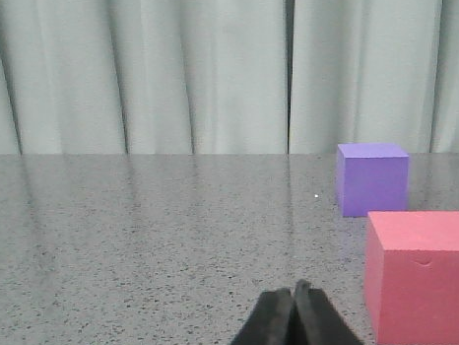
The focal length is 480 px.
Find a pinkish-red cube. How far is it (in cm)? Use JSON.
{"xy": [429, 261], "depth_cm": 25.7}
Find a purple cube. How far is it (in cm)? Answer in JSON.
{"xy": [372, 170], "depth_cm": 45.1}
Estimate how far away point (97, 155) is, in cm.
71.3
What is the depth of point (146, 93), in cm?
69.5
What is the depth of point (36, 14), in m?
0.648
